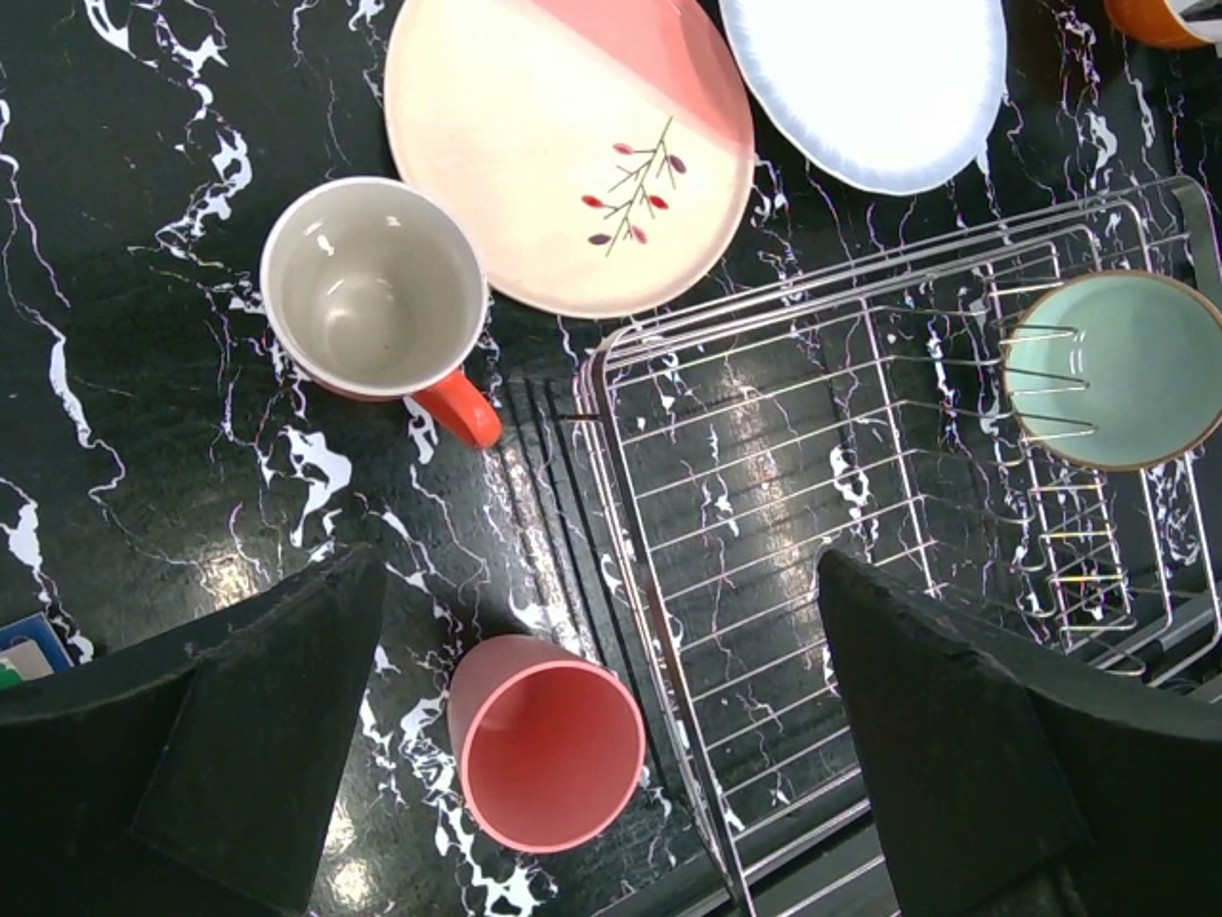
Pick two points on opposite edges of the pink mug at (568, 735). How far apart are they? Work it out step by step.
Physical span ≈ 7.8 cm
Edges: (454, 760), (643, 719)
Span in the image = √((643 − 454)² + (760 − 719)²) = 193 px
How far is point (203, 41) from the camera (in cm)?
34.7
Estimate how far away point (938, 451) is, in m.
0.506
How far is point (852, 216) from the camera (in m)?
0.479
